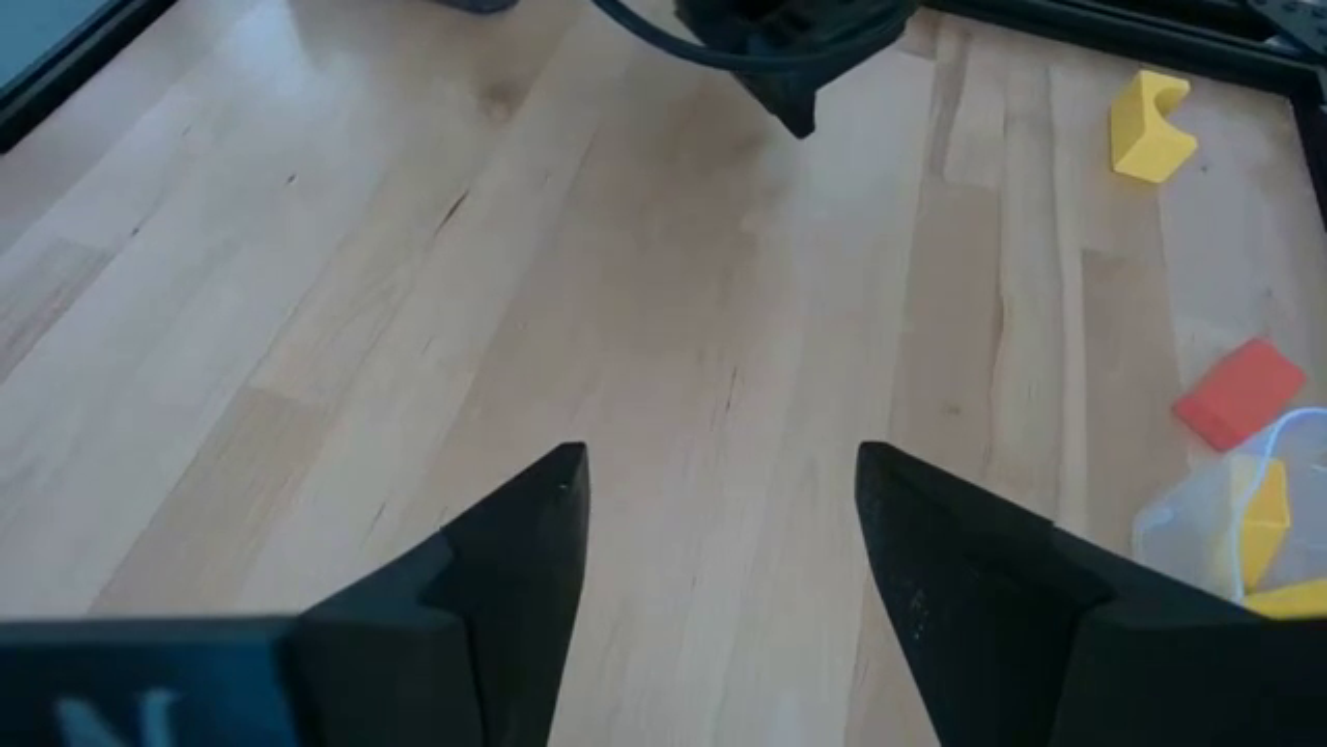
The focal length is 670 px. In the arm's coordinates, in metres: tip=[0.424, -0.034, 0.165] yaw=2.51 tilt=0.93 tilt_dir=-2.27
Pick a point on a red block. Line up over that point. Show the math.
Red block: pixel (1240, 395)
Where the gripper would land: (652, 661)
Offset right in the image ≈ 0.289 m
Offset up in the image ≈ 0.123 m
Image right, in the arm's axes = (cos(yaw), sin(yaw)) = (cos(2.51), sin(2.51)) = (-0.807, 0.590)
Image up, in the arm's axes = (-sin(yaw), cos(yaw)) = (-0.590, -0.807)
Move = offset right · image right + offset up · image up = 0.289 · (-0.807, 0.590) + 0.123 · (-0.590, -0.807) = (-0.306, 0.071) m
Target = tip + move = (0.424, -0.034) + (-0.306, 0.071) = (0.118, 0.037) m
Distance to move = √((-0.306)² + 0.071²) = 0.314 m
Lined up already (within 0.02 m)? 0.314 ≥ 0.02, so no
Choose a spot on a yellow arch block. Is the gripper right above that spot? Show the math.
Yellow arch block: pixel (1153, 146)
Where the gripper would land: (652, 661)
Offset right in the image ≈ 0.296 m
Offset up in the image ≈ 0.285 m
Image right, in the arm's axes = (cos(yaw), sin(yaw)) = (cos(2.51), sin(2.51)) = (-0.807, 0.590)
Image up, in the arm's axes = (-sin(yaw), cos(yaw)) = (-0.590, -0.807)
Move = offset right · image right + offset up · image up = 0.296 · (-0.807, 0.590) + 0.285 · (-0.590, -0.807) = (-0.407, -0.055) m
Target = tip + move = (0.424, -0.034) + (-0.407, -0.055) = (0.017, -0.089) m
Distance to move = √((-0.407)² + (-0.055)²) = 0.411 m
Lined up (within 0.02 m)? 0.411 ≥ 0.02, so no
